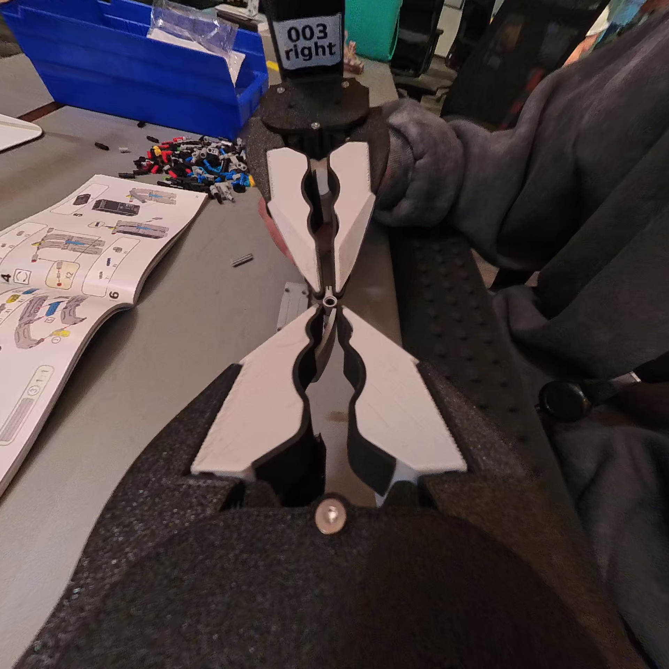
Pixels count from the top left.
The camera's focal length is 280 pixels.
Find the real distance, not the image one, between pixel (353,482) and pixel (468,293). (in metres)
Close to 0.215 m.
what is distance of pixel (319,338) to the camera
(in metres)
About 0.131 m from the camera.
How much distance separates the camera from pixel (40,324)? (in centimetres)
It's 18.9 cm away.
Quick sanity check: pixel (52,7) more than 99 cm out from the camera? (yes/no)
No
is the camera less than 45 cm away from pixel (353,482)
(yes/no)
Yes
